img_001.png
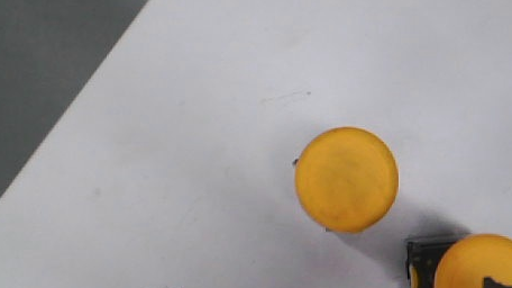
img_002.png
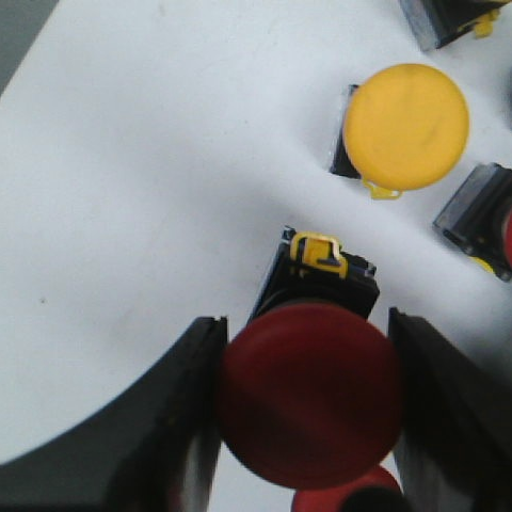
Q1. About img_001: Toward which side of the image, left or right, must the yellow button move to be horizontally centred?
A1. Left.

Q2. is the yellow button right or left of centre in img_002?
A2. Right.

